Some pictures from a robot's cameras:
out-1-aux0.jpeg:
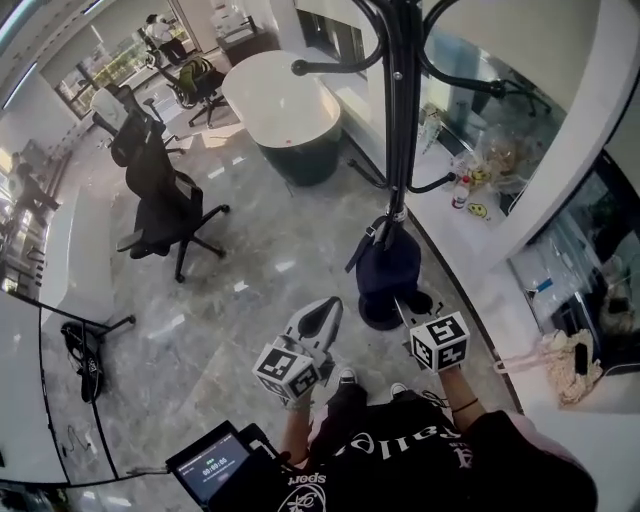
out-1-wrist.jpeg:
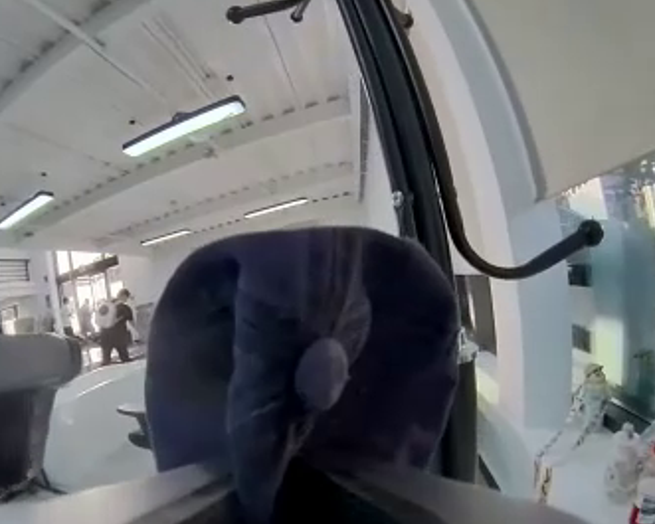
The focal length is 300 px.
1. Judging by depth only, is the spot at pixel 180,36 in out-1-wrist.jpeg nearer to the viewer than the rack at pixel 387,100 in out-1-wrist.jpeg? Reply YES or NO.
NO
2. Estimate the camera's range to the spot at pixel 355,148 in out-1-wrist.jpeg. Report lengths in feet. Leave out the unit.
12.7
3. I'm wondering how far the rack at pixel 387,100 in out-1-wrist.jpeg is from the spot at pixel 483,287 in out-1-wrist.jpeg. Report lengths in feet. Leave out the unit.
6.0
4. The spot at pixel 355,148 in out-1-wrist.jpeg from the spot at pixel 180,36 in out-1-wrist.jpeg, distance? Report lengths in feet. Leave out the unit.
8.4
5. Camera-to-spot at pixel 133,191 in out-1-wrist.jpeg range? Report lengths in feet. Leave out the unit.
11.4
